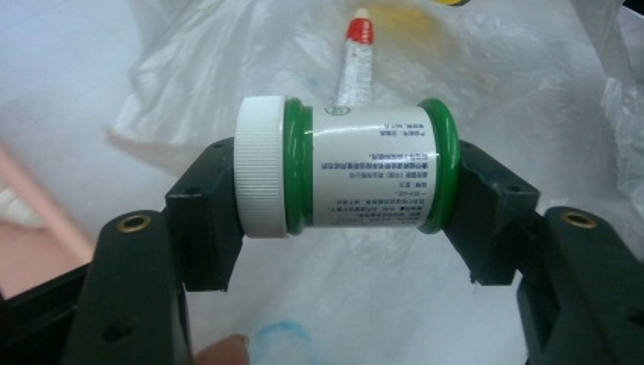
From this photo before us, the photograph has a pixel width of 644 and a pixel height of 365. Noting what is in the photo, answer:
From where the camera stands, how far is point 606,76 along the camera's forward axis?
30.3 centimetres

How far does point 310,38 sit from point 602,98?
26.4 centimetres

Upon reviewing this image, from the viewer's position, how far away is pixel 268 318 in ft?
0.60

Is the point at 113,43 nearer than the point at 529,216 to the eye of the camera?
No

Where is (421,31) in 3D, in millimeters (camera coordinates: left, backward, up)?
(-96, -313, 144)

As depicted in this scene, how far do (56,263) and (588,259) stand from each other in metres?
0.24

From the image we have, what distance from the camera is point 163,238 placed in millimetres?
67

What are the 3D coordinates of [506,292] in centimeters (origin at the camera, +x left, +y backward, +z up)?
(-11.5, -20.2, -6.8)

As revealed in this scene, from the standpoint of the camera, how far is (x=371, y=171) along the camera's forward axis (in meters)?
0.09

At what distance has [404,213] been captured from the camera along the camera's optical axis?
0.301 feet

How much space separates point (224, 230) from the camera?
0.265 ft

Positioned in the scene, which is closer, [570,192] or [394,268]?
[394,268]

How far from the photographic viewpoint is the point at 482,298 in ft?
0.65

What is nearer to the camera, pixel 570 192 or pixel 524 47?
pixel 570 192

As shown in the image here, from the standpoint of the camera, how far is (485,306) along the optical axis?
0.646 ft

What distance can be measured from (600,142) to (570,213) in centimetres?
26.4

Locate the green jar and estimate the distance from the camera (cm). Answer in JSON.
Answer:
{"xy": [345, 174], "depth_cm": 8.6}

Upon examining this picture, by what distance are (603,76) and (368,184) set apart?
1.132 feet
